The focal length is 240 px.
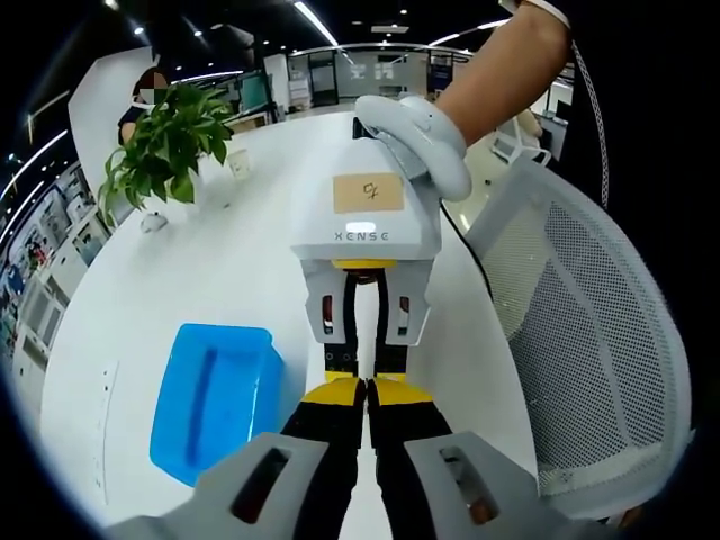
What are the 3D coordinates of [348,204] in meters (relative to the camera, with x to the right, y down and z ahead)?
(-0.007, -0.029, 0.100)

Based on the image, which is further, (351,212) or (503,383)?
(503,383)

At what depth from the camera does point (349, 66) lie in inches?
158.05

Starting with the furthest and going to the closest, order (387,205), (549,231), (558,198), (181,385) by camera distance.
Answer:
(549,231), (558,198), (181,385), (387,205)

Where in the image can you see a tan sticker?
(367, 191)

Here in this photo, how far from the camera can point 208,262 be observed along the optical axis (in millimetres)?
353

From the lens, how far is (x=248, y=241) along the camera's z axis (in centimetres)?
38.5

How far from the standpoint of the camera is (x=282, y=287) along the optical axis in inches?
12.04

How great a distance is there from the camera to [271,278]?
0.319 metres

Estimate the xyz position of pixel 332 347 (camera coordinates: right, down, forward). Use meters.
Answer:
(-0.023, 0.053, 0.158)

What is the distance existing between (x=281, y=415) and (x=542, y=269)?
350 millimetres

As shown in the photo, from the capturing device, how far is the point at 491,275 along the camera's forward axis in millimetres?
328

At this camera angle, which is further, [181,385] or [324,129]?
[324,129]

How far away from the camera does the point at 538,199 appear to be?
0.242m

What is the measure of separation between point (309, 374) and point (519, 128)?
2214 millimetres

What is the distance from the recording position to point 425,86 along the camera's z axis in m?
4.318

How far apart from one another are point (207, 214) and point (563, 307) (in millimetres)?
704

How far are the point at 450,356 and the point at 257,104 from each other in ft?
5.872
